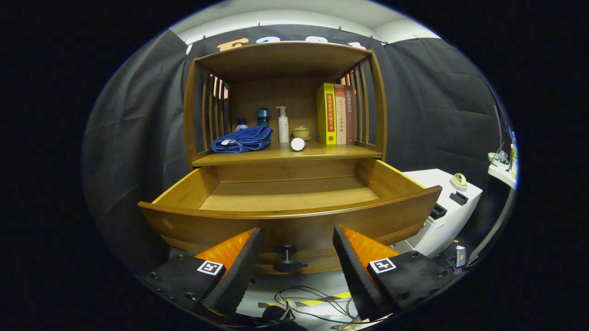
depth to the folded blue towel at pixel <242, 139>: 45.1 centimetres.
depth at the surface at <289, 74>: 55.0 centimetres.
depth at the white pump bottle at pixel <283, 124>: 63.2 centimetres.
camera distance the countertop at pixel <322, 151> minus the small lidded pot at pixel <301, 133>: -19.3 centimetres.
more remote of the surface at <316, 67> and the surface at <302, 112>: The surface at <302, 112>.
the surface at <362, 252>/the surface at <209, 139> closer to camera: The surface at <362, 252>.
